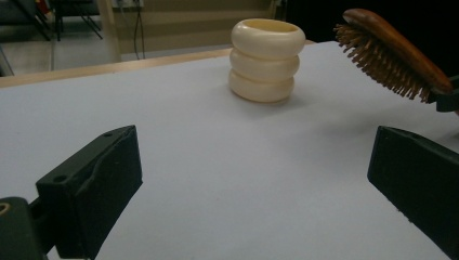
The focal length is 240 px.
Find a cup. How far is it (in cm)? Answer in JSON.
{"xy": [265, 60], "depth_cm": 31.1}
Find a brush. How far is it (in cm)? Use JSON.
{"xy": [395, 51], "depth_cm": 22.6}
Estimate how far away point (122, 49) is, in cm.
146.8
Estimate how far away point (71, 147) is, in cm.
24.5
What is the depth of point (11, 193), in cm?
19.5
